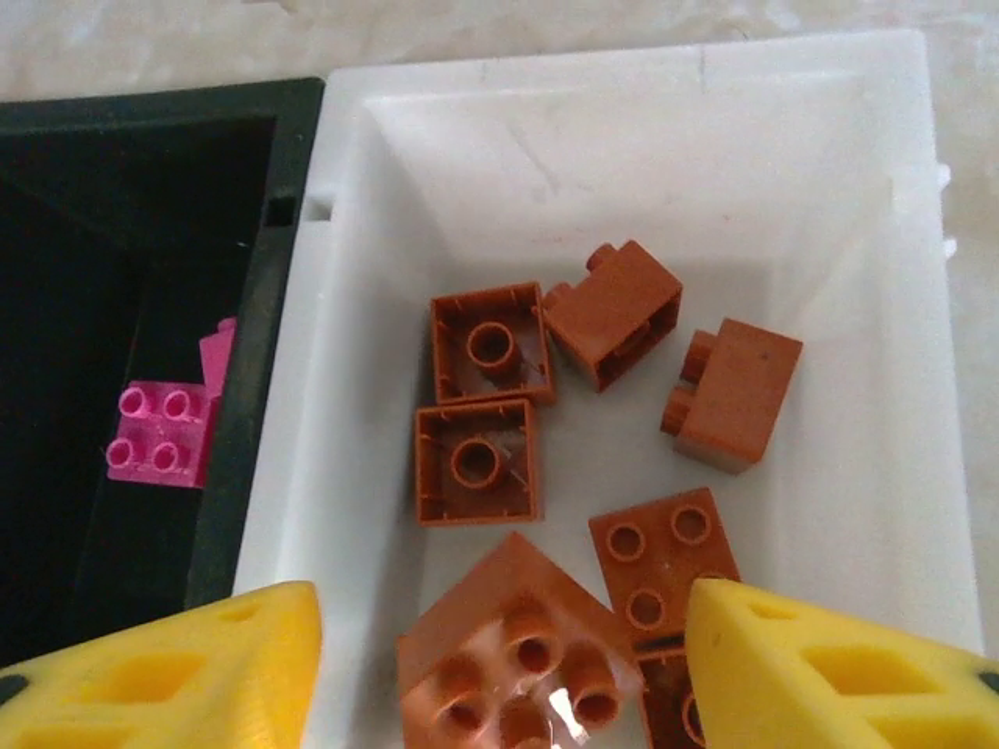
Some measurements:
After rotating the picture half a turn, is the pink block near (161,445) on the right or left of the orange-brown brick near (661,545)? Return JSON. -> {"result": "right"}
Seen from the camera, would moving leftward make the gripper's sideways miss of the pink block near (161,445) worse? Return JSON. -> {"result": "no"}
